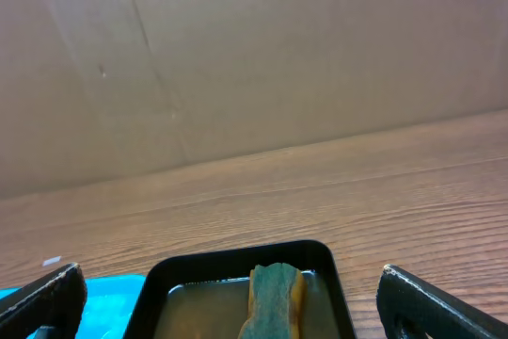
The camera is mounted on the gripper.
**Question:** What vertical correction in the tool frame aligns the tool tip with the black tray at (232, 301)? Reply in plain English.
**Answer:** About 0.181 m down.

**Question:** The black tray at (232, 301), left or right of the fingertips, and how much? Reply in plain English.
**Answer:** 0.002 m to the right or so.

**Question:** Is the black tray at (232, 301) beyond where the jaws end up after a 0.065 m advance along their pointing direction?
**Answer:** Yes.

